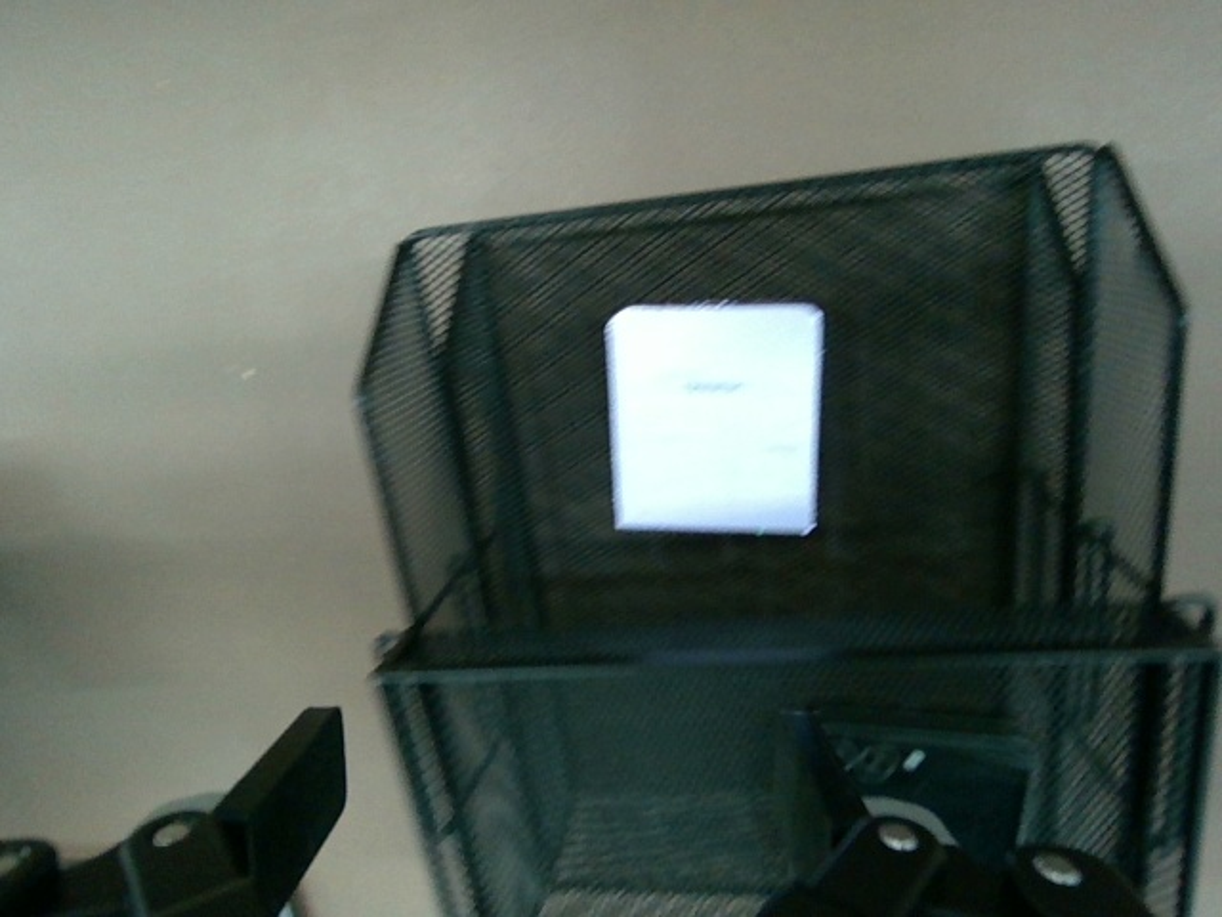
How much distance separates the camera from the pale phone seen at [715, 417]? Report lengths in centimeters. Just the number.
26.4
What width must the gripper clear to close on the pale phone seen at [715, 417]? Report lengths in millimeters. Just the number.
76
